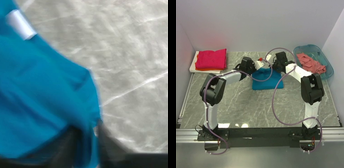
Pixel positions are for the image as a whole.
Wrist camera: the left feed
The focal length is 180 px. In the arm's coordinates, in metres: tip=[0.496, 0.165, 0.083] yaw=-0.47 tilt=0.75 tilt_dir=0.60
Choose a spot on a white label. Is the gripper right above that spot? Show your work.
White label: at (21, 23)
Where the gripper would land: (65, 105)
Gap right in the image ≈ -0.042 m
Gap up in the image ≈ 0.084 m
Image right, in the arm's axes = (cos(yaw), sin(yaw)) = (cos(-0.47), sin(-0.47)) = (0.892, -0.453)
Image up, in the arm's axes = (-sin(yaw), cos(yaw)) = (0.453, 0.892)
Move = gap right · image right + gap up · image up = -0.042 · (0.892, -0.453) + 0.084 · (0.453, 0.892) = (0.001, 0.094) m
Goal = tip + move = (0.496, 0.165) + (0.001, 0.094) = (0.497, 0.259) m
Length of the move = √(0.001² + 0.094²) = 0.094 m
Lined up (within 0.02 m)? 0.094 ≥ 0.02, so no
